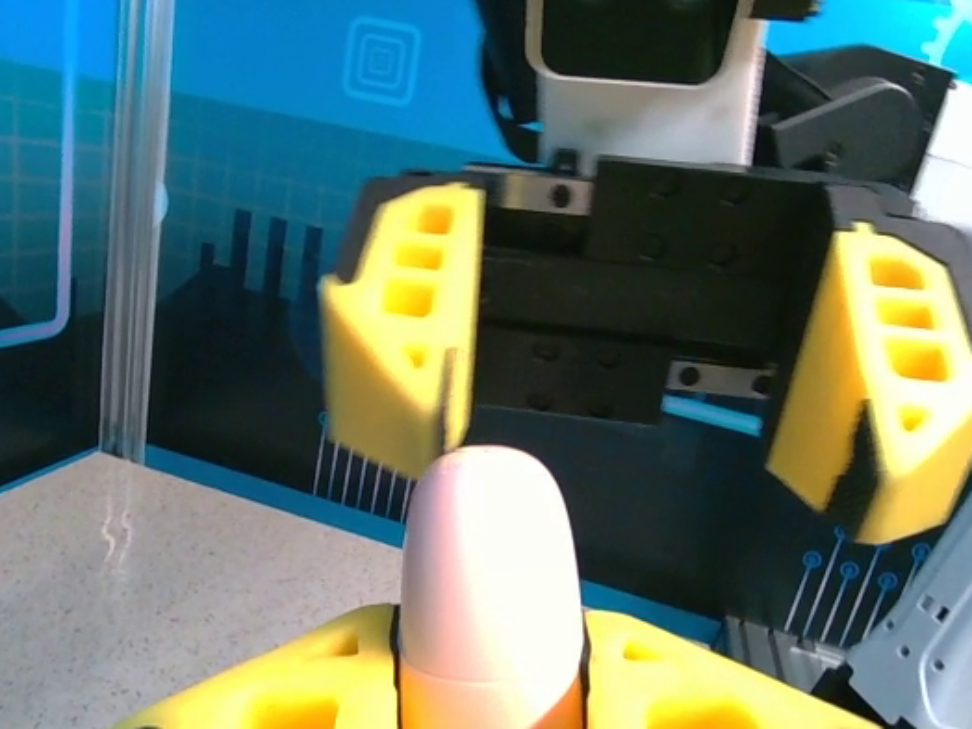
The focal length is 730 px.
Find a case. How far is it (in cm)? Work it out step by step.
Position in the image: (488, 614)
Edge pixels: (400, 639), (584, 642)
Span in pixels = √((584 - 400)² + (642 - 639)²) = 184 px
Actual span ≈ 1.9 cm
Distance = focal length × actual span / span in pixels = 730 × 1.9 / 184 = 7.5 cm
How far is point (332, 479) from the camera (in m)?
0.838
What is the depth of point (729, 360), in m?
0.192
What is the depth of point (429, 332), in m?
0.123
